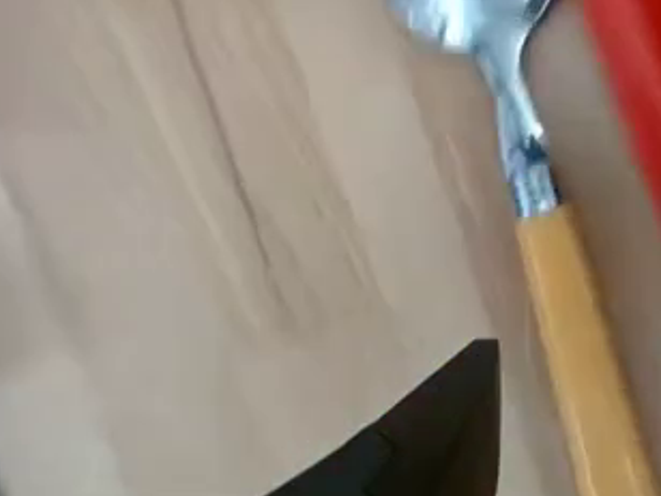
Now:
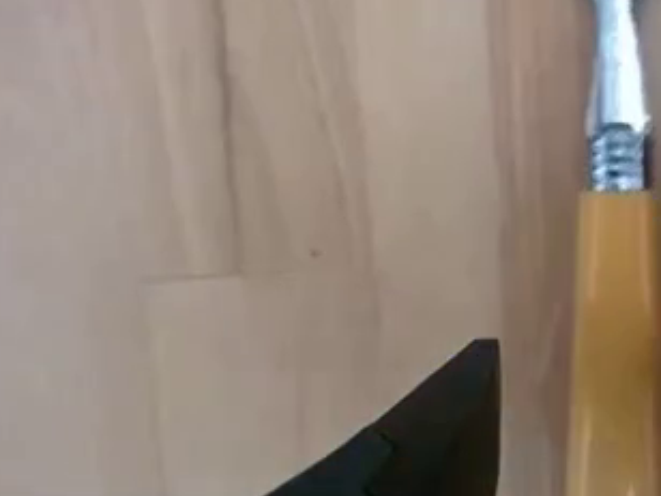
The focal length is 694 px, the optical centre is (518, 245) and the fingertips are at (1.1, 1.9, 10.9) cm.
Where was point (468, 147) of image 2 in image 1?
[433, 211]
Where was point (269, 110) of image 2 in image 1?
[282, 214]
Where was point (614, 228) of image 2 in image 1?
[546, 250]
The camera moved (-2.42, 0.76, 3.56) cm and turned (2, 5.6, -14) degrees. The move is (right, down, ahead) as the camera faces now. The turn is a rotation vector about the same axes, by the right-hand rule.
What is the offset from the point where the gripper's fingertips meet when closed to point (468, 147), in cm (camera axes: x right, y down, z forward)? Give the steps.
In image 1: (433, 211)
Lens distortion: small
Without the rotation = (433, 211) rotated by (-2, -5.6, 14) degrees = (372, 207)
Disparity in x = 372 - 468 = -96 px
Pixels from centre = 372 - 518 = -146 px
Depth = (focal length * move right - pixels from centre * move ahead) / disparity = (694 * (-2.42) - (-146) * 3.56) / (-96) = (-1679.48 - (-519.76)) / (-96) = -1159.72 / (-96) = 12.1 cm
Right of the camera = (x - centre x) * depth / focal length = (468 - 518) * 12.1 / 694 = -0.9 cm
Down from the camera = (y - centre y) * depth / focal length = (147 - 245) * 12.1 / 694 = -1.7 cm
From the fingertips = (right, down, depth) - fingertips = (-0.9, -1.7, 12.1) - (1.1, 1.9, 10.9) = (-2.0, -3.6, 1.2) cm
Would the fingertips close on that exact spot? no
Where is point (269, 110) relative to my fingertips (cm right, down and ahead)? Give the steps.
In image 1: (282, 214)
Lens distortion: small
Without the rotation = (282, 214) rotated by (-2, -5.6, 14) degrees = (217, 171)
Disparity in y = 171 - 110 = 61 px
Pixels from centre = 171 - 245 = -74 px
Depth = (focal length * move down - pixels from centre * move ahead) / disparity = (694 * 0.76 - (-74) * 3.56) / 61 = (527.44 - (-263.44)) / 61 = 790.88 / 61 = 13.0 cm
Right of the camera = (x - centre x) * depth / focal length = (269 - 518) * 13.0 / 694 = -4.7 cm
Down from the camera = (y - centre y) * depth / focal length = (110 - 245) * 13.0 / 694 = -2.5 cm
From the fingertips = (right, down, depth) - fingertips = (-4.7, -2.5, 13.0) - (1.1, 1.9, 10.9) = (-5.8, -4.4, 2.1) cm
Would the fingertips close on that exact spot? no
